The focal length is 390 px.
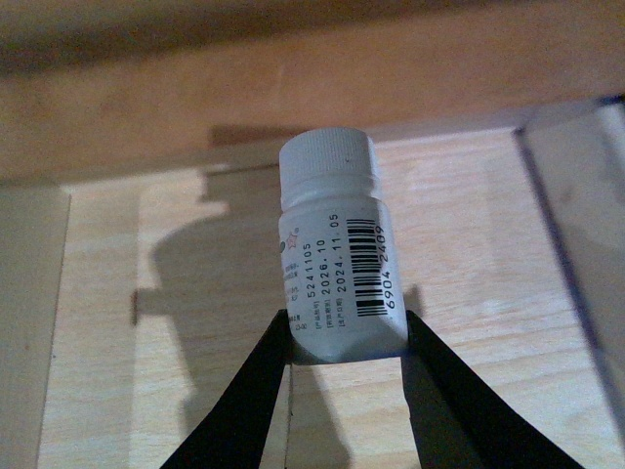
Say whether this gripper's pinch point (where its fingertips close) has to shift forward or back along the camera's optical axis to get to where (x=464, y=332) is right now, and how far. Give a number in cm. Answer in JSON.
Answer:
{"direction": "forward", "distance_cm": 9.5}

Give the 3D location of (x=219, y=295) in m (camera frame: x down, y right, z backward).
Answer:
(0.030, -0.050, -0.209)

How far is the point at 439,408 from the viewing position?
0.245ft

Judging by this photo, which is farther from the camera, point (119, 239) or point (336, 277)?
point (119, 239)

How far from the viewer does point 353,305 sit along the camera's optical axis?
0.086 metres

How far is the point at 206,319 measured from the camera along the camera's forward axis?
0.206m

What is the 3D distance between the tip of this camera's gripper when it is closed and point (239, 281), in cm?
12.0

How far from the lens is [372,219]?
9.1cm

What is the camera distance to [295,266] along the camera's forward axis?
92 mm

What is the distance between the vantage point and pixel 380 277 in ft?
0.291

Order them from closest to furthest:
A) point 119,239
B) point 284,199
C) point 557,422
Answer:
point 284,199 → point 557,422 → point 119,239

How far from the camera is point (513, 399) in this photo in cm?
18.5

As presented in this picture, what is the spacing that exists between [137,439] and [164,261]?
90mm

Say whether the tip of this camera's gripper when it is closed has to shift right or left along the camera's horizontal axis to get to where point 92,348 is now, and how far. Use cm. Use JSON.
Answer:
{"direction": "left", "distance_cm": 12.5}

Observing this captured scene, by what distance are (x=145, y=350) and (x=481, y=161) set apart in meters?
0.212

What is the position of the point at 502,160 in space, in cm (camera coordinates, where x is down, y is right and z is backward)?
(-4.5, 10.8, -22.0)

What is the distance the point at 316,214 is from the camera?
9.0 centimetres

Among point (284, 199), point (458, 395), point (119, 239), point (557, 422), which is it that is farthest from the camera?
point (119, 239)

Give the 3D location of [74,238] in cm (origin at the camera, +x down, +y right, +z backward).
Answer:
(0.0, -13.5, -22.0)

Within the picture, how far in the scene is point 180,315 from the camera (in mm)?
207

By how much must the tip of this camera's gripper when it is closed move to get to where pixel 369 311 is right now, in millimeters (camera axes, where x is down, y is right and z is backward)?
(-7, 5, 14)

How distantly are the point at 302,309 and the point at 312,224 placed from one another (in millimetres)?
20

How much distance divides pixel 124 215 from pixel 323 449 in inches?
6.51

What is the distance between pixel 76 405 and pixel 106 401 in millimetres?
16

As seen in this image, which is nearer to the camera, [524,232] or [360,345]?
[360,345]

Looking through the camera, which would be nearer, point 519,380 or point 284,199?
point 284,199
